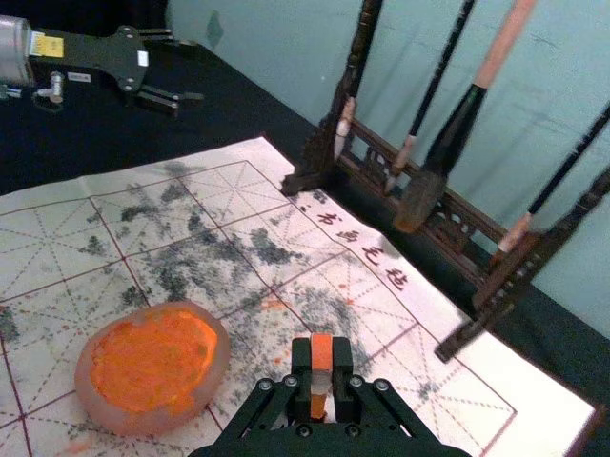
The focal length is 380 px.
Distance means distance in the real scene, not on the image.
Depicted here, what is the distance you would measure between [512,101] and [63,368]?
46.6 cm

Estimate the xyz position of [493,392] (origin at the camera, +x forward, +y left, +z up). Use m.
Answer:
(0.306, -0.157, -0.135)

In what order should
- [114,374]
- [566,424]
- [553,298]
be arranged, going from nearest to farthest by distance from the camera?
[114,374] < [566,424] < [553,298]

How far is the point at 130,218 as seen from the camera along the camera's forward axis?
0.385 m

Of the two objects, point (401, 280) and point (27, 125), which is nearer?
point (401, 280)

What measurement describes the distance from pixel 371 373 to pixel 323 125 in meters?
0.264

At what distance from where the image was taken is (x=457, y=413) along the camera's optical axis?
0.289m

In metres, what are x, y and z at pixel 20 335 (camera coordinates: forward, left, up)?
(0.275, 0.208, -0.079)

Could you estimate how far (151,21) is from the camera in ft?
2.897

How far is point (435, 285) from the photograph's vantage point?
0.387 m

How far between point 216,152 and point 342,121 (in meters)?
0.190

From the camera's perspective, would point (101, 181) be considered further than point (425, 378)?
Yes

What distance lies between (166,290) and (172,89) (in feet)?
1.394

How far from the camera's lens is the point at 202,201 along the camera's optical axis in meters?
0.425

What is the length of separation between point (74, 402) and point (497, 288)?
321mm

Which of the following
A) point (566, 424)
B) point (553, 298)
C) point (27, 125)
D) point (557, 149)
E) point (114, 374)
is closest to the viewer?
point (114, 374)

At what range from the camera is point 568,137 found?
35.5cm

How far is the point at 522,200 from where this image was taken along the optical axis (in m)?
0.403

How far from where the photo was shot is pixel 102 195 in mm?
402

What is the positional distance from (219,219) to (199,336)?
6.27 inches

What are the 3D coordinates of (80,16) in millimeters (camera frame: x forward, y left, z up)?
(830, 496, 474)

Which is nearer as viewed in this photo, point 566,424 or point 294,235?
point 566,424

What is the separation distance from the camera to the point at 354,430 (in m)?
0.102
